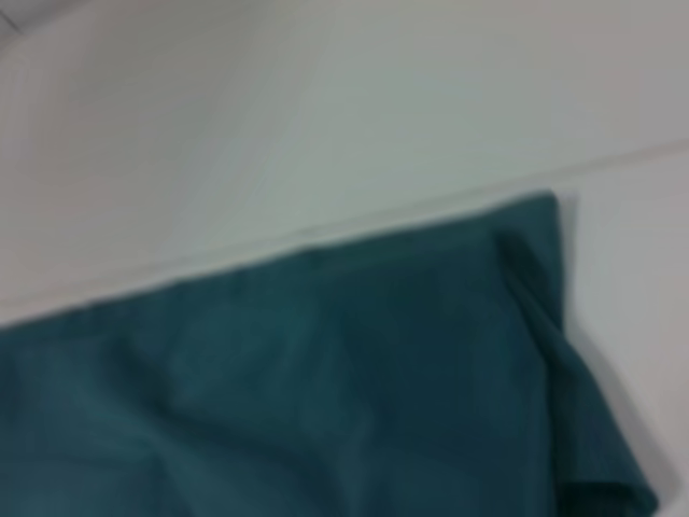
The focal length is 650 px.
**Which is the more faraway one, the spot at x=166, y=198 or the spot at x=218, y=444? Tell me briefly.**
That would be the spot at x=166, y=198.

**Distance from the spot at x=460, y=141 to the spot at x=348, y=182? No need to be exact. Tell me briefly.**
Close to 8 cm.

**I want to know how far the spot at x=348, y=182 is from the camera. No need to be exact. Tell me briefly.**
It's about 44 cm away.

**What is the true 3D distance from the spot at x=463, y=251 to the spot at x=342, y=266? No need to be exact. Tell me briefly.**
About 8 cm apart.

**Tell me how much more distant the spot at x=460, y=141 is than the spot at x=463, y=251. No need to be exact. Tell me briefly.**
Looks like 6 cm.

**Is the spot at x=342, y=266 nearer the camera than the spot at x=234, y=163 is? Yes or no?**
Yes.

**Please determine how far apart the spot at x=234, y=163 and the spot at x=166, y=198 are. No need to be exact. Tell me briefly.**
7 cm or so.

